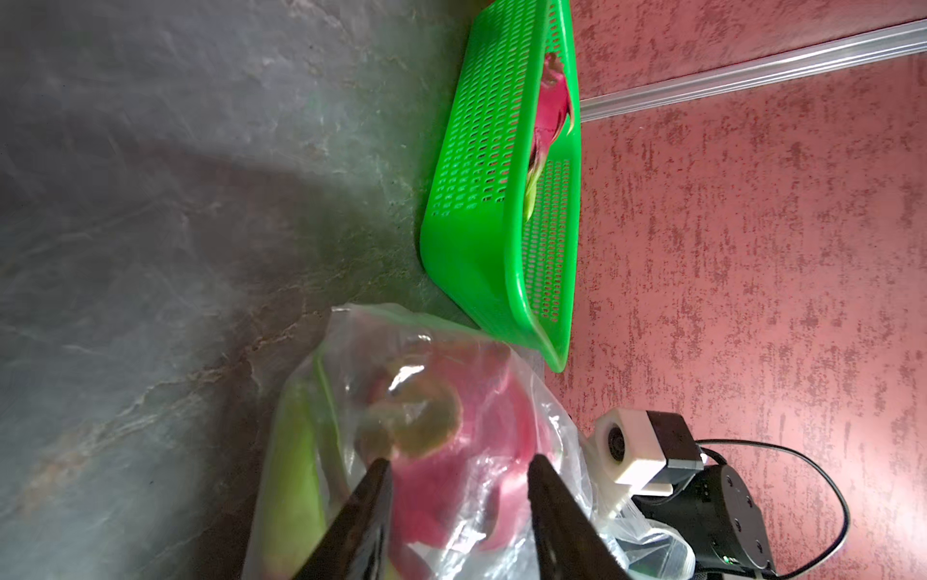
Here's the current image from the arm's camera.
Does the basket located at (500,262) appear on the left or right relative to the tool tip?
right

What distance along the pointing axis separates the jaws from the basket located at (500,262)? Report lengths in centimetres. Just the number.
13.2

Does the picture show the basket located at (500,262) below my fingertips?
no

